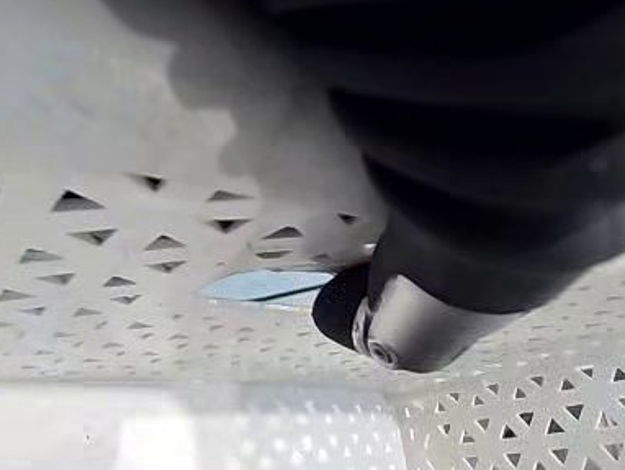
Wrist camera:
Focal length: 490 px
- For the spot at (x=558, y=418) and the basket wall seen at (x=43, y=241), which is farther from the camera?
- the spot at (x=558, y=418)
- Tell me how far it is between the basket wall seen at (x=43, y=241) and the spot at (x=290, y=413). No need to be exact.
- around 211 millimetres
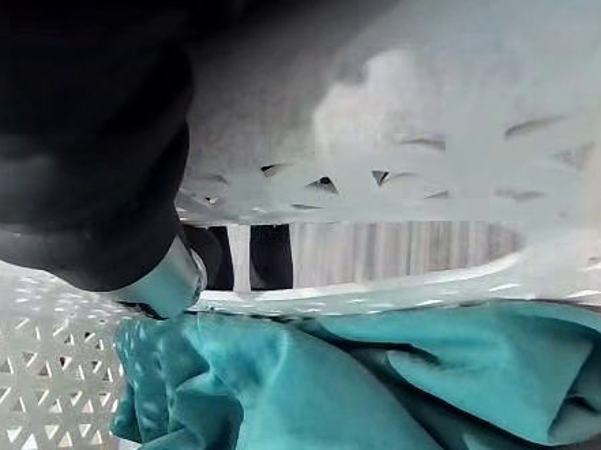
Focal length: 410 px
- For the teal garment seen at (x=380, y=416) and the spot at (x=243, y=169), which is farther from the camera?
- the teal garment seen at (x=380, y=416)
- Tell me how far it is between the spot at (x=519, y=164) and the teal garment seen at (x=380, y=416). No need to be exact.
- around 80 millimetres
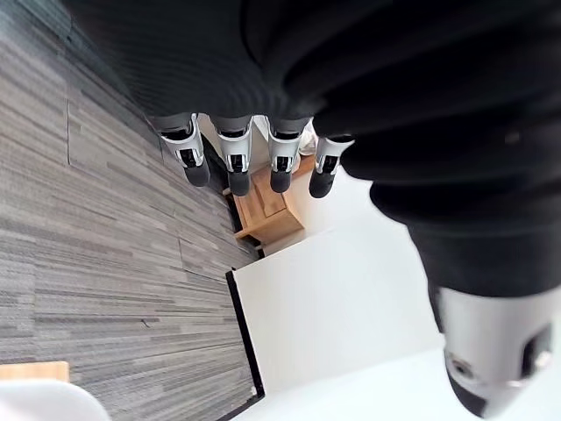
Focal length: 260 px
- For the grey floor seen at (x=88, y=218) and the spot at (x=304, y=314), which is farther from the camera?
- the spot at (x=304, y=314)
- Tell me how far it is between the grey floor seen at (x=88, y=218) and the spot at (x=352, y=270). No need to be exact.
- around 1022 millimetres
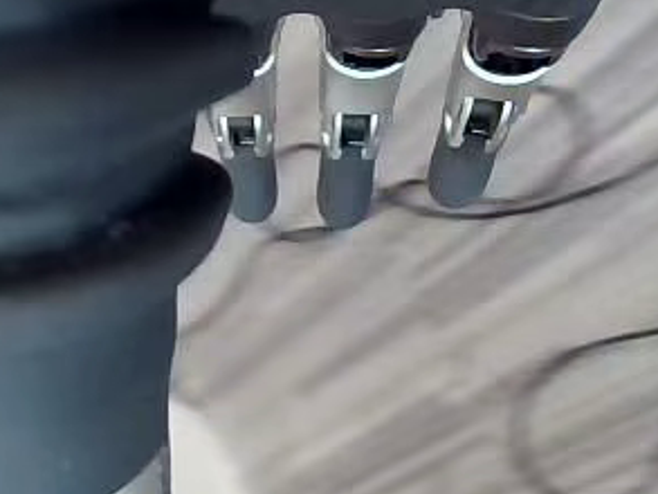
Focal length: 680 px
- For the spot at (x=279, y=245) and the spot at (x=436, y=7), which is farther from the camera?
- the spot at (x=279, y=245)
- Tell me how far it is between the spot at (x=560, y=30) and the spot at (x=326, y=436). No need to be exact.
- around 796 millimetres
